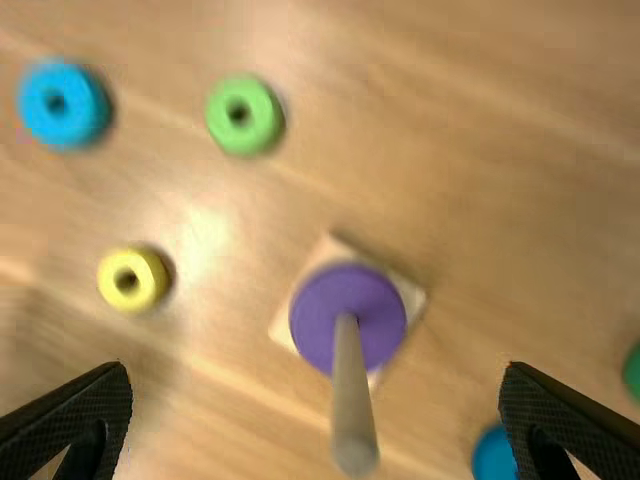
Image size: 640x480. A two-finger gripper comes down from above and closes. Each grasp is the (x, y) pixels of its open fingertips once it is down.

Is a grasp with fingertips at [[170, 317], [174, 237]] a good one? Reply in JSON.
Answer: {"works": false, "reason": "slips"}

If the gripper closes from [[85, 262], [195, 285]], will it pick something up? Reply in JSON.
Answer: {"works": true}

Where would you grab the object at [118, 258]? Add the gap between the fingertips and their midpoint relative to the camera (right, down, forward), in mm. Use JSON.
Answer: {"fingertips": [[126, 234], [153, 320]], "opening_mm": 69, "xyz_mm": [-133, 28, 296]}

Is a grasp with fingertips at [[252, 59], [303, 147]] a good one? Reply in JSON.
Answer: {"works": false, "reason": "slips"}

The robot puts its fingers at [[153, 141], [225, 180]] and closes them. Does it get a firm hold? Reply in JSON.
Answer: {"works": false, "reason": "misses"}

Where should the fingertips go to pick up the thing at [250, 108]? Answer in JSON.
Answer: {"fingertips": [[213, 157], [284, 82]]}

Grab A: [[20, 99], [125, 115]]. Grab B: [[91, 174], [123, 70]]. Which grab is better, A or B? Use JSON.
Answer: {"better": "A", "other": "slips"}

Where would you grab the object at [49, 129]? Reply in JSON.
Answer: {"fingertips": [[56, 159], [89, 57]]}

